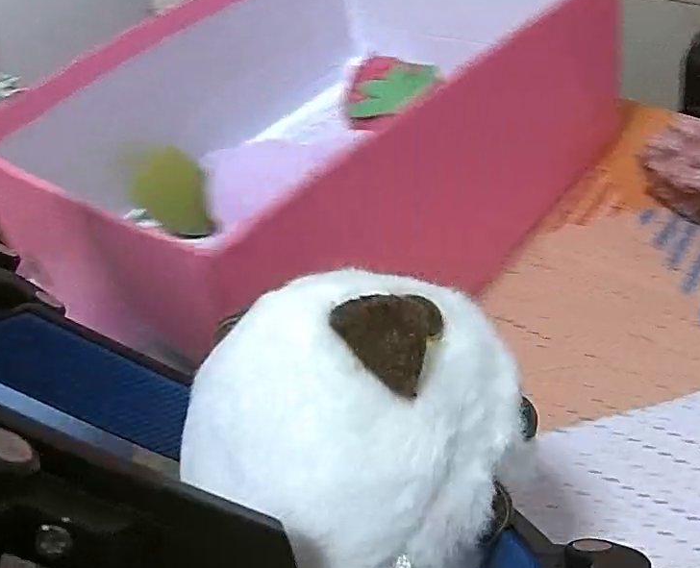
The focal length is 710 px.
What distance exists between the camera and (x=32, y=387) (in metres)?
0.144

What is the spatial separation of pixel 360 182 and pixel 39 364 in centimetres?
12.1

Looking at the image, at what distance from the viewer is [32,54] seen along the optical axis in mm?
1423

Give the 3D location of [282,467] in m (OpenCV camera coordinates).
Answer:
(-0.010, 0.028, 0.107)

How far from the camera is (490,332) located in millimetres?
127

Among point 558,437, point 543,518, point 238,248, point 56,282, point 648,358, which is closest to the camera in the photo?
point 238,248

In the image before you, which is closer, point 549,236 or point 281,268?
point 281,268

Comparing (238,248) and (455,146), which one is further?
(455,146)

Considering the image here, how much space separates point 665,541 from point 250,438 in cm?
17.1

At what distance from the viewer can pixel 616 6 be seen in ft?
1.141

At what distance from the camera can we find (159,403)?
15.4 centimetres

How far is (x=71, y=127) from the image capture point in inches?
14.03

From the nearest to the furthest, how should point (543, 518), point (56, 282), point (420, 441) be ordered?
point (420, 441)
point (543, 518)
point (56, 282)

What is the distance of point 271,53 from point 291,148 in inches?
4.13

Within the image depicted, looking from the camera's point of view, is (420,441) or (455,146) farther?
(455,146)

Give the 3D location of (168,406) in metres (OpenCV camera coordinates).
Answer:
(-0.040, 0.027, 0.154)

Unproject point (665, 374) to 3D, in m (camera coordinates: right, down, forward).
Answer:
(0.127, 0.034, 0.268)

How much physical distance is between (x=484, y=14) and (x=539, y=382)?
246mm

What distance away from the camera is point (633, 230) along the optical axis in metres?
0.337

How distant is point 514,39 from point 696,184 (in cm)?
11.2

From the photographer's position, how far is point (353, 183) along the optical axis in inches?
8.93

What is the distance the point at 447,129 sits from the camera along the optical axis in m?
0.257
